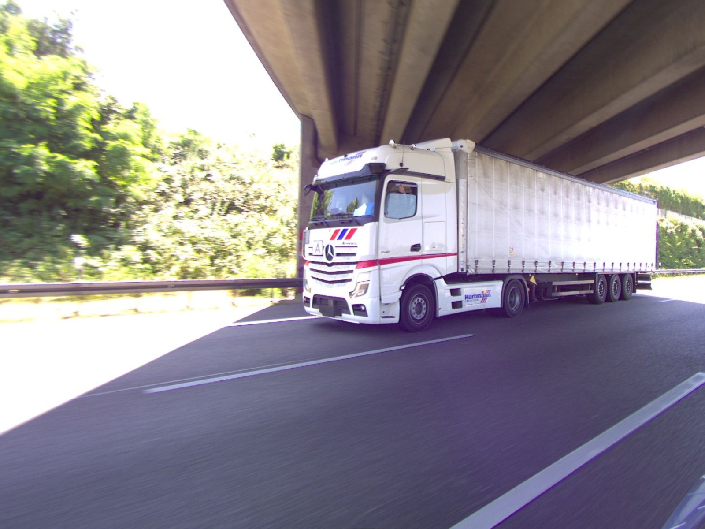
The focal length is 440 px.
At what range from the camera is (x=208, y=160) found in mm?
22182

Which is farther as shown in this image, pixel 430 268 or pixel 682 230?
pixel 682 230

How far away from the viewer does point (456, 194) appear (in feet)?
31.4

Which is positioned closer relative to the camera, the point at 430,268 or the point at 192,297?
the point at 430,268

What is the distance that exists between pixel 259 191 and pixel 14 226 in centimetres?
1035

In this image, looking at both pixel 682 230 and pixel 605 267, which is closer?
pixel 605 267

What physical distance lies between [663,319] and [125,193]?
734 inches

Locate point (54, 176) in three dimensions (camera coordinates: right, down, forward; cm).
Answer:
(-966, -274, 1449)

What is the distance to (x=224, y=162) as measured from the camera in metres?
22.7

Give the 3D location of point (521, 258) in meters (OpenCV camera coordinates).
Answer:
(4.39, -0.15, 11.24)

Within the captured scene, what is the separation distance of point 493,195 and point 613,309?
579 centimetres

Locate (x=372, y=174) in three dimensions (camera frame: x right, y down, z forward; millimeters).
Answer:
(415, -1768, 8908)

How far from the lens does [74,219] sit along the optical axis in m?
15.6

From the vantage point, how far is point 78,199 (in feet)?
51.3

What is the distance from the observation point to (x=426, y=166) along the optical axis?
8.96 meters

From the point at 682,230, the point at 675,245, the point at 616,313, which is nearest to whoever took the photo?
the point at 616,313

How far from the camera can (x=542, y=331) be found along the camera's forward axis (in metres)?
8.81

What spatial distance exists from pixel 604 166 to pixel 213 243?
58.0 feet

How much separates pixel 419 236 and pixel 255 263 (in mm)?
8695

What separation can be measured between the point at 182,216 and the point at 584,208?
50.1ft

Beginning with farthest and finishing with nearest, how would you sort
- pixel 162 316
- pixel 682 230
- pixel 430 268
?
1. pixel 682 230
2. pixel 162 316
3. pixel 430 268

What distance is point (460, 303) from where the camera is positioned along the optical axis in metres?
10.2

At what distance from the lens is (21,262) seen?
512 inches
